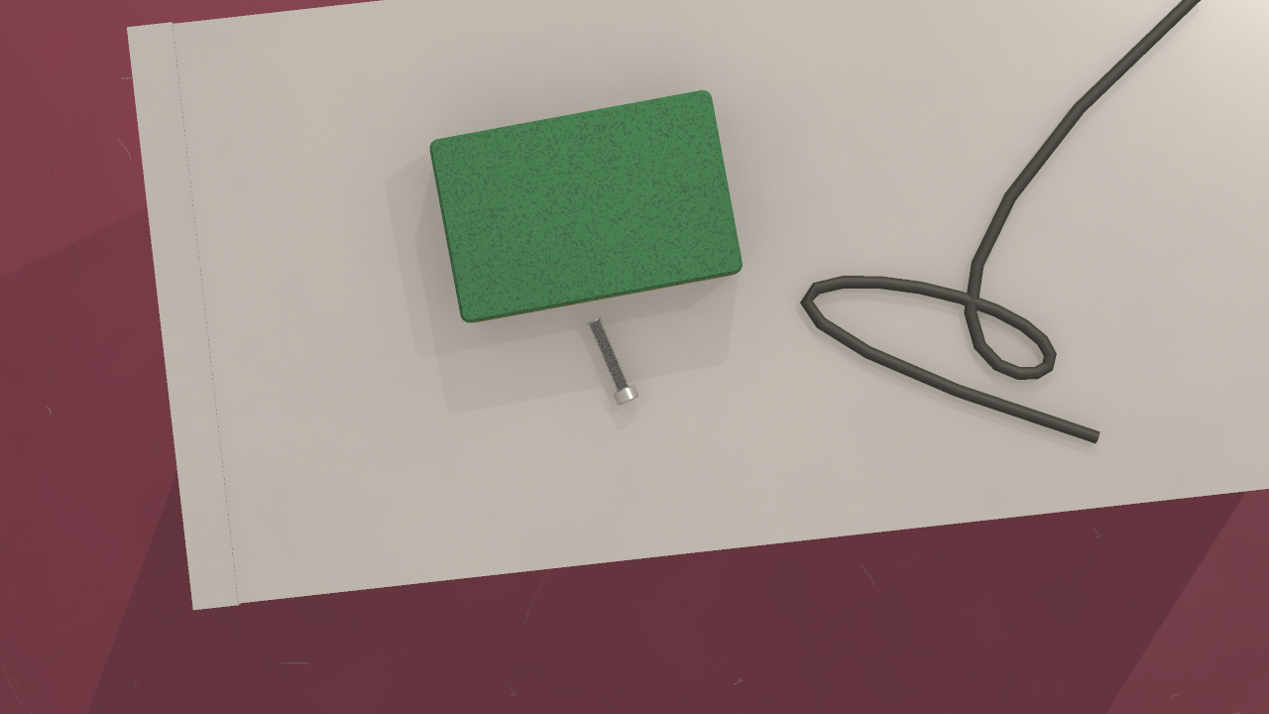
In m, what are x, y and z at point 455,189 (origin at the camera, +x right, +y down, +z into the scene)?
(-0.057, -0.054, 0.768)

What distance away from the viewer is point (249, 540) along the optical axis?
31.24 inches

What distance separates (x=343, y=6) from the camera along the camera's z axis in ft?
2.596

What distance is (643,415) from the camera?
79.3cm

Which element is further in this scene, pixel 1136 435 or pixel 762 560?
pixel 762 560

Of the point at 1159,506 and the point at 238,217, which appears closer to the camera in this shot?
the point at 238,217

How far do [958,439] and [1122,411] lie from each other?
0.182ft

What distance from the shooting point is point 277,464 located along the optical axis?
793 millimetres

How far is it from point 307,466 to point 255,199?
0.295 ft

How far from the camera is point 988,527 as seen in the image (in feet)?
3.980

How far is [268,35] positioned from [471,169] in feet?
0.283

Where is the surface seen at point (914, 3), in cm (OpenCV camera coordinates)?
(9.3, -11.7, 79.1)

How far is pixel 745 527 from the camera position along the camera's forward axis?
0.793 meters

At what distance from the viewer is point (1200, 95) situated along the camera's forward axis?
791 millimetres

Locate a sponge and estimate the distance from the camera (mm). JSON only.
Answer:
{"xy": [586, 206], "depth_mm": 768}

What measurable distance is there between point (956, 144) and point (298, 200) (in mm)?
218

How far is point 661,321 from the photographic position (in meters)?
0.793
